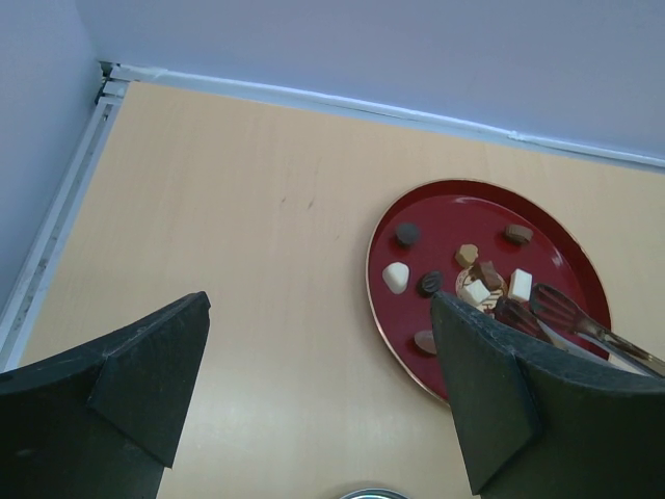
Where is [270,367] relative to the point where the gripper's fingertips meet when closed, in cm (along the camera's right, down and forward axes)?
(-5.8, 9.4, 24.9)

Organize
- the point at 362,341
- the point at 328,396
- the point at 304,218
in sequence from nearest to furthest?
the point at 328,396
the point at 362,341
the point at 304,218

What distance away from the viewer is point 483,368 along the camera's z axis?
10.0 cm

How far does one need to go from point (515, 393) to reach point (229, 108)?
54.1cm

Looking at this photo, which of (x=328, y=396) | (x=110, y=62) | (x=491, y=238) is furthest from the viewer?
(x=110, y=62)

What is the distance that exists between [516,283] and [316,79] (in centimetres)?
38.7

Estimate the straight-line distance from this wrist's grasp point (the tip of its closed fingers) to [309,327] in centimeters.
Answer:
28.2

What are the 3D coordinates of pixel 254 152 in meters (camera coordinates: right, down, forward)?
(-0.103, -0.130, 0.515)

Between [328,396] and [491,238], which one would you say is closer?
[328,396]

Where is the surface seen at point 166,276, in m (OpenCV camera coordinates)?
(-0.175, 0.022, 0.421)

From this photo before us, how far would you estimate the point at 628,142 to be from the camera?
2.186ft

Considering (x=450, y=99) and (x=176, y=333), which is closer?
(x=176, y=333)

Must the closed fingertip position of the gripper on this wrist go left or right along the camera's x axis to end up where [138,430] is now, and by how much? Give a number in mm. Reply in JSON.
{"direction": "left", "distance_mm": 42}

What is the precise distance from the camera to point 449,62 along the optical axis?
21.69 inches

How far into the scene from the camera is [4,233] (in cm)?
39.8

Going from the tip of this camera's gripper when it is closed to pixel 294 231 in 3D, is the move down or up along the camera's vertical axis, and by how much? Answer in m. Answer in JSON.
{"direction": "up", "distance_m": 0.044}

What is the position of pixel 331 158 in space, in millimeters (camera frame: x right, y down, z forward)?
(-5, -127, 534)

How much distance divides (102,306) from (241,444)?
0.190 metres

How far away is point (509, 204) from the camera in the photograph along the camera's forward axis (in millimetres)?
543

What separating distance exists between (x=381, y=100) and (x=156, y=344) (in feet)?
1.884

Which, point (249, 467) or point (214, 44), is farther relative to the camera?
point (214, 44)

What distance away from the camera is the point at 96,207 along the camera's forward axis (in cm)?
44.1

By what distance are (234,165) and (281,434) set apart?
1.021 feet

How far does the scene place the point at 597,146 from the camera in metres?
0.672

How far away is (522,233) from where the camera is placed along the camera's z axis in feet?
1.680

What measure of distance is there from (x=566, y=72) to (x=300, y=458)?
592 millimetres

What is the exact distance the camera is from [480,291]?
1.517 ft
